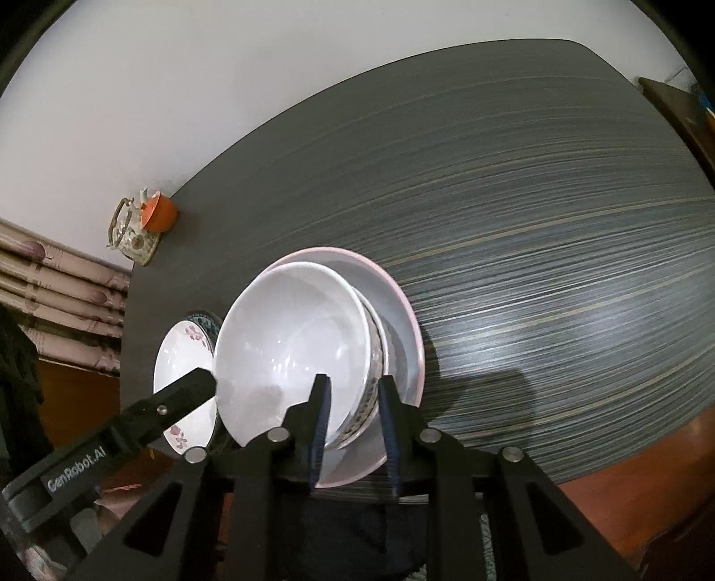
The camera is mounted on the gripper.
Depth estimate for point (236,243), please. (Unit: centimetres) 35.7 centimetres.
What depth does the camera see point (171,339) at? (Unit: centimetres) 33.9 centimetres.
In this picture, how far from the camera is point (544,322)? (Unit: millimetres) 172 millimetres.
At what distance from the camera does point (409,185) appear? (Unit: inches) 10.0 inches.
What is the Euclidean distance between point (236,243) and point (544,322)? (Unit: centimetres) 37.0 centimetres.
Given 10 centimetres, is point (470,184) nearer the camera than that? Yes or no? No.
